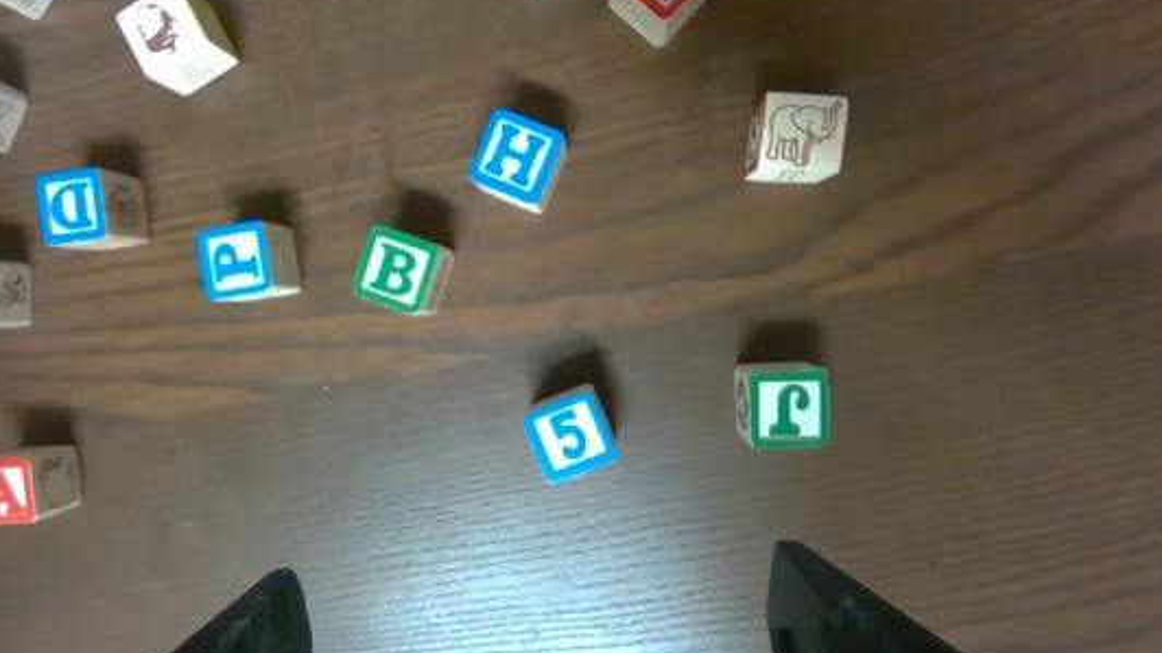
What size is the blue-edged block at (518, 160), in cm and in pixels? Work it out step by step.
Physical span ~ 3.2 cm
Edge pixels: (503, 200), (534, 123)
Apparent span = sqrt((534 - 503)**2 + (200 - 123)**2) = 83 px
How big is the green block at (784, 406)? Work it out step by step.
Physical span ~ 3.4 cm
Edge pixels: (737, 406), (828, 406)
Apparent span = 828 - 737 = 91 px
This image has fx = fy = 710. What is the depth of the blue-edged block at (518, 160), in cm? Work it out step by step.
Depth = focal length * physical span / apparent span = 710 * 3.2 / 83 = 27.4 cm
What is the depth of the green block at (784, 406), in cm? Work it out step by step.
Depth = focal length * physical span / apparent span = 710 * 3.4 / 91 = 26.5 cm
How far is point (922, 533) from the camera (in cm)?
30.2
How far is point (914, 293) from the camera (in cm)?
29.6
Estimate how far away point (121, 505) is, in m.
0.342
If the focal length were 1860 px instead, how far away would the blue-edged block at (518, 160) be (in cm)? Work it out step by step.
Depth = focal length * physical span / apparent span = 1860 * 3.2 / 83 = 71.7 cm
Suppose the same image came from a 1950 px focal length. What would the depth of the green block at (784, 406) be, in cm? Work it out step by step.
Depth = focal length * physical span / apparent span = 1950 * 3.4 / 91 = 72.9 cm
